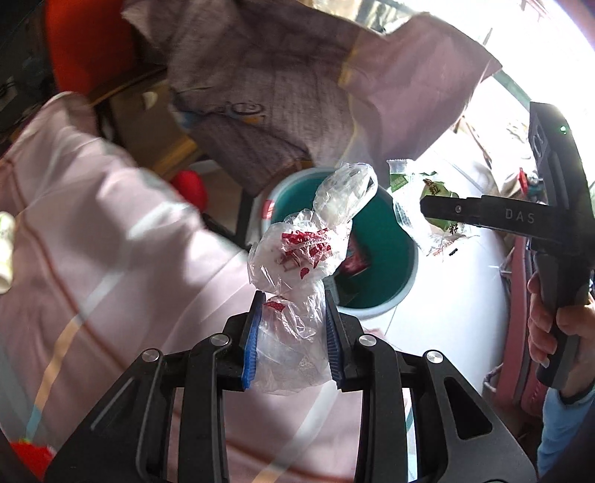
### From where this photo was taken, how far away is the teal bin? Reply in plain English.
From the lens, the teal bin is about 0.317m away.

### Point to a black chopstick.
I can't find the black chopstick in this picture.

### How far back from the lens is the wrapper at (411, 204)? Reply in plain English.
The photo places the wrapper at (411, 204) at a depth of 0.171m.

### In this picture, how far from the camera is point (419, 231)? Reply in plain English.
Point (419, 231) is at a depth of 0.169m.

